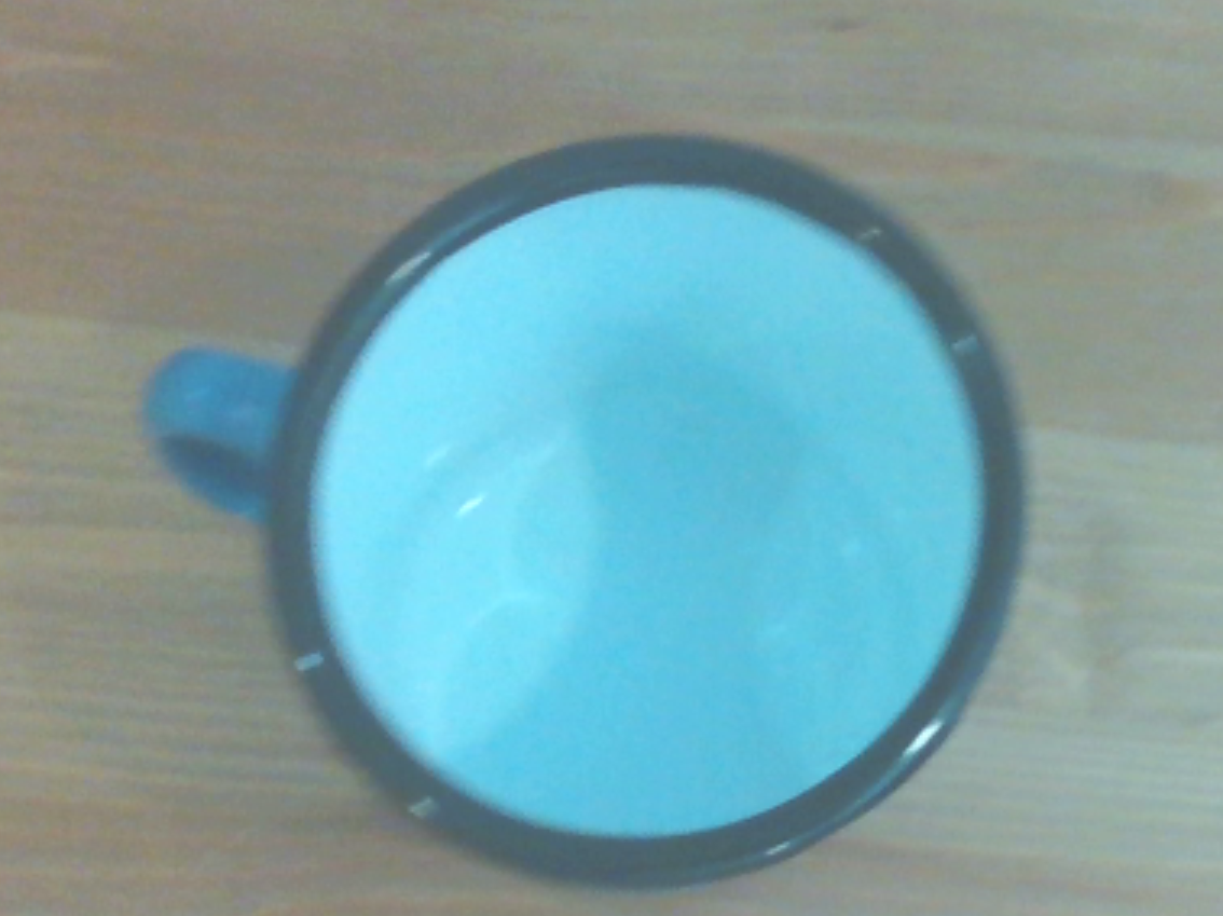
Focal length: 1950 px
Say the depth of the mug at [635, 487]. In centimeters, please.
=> 30.9
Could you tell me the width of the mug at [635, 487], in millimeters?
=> 95
